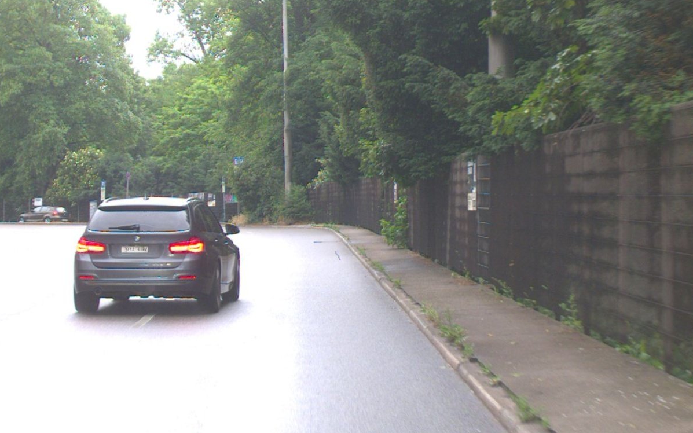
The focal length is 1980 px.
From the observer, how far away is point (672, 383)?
13.9 meters

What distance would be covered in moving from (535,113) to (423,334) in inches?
136

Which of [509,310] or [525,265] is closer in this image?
[509,310]

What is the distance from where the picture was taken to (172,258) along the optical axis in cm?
2340

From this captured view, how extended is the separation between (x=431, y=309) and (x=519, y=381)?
9.32m

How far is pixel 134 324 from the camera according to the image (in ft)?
72.5

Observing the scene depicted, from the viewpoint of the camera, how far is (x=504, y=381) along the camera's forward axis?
14835 millimetres

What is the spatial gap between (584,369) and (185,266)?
9058 mm

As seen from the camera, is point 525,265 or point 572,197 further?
point 525,265

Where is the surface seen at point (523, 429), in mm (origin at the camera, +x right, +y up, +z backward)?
(1093, -1308, -12317)

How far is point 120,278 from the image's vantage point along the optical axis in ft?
76.3

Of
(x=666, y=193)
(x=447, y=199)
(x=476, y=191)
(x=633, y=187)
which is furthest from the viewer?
(x=447, y=199)

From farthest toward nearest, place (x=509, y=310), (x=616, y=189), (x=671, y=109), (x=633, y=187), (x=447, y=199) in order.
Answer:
(x=447, y=199) > (x=509, y=310) > (x=616, y=189) > (x=633, y=187) > (x=671, y=109)

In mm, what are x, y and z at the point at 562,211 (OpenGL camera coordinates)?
(2324, 51, -21425)

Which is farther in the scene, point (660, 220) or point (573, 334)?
point (573, 334)

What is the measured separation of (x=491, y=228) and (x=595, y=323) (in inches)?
419

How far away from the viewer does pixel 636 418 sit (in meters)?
12.0

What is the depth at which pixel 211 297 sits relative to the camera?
23.8m

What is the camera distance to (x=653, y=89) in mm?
14577

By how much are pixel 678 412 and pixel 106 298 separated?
13223mm

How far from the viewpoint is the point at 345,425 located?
41.9 ft

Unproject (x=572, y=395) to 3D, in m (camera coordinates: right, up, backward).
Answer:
(1.52, -1.20, -13.43)

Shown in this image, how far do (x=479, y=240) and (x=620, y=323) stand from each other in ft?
44.8
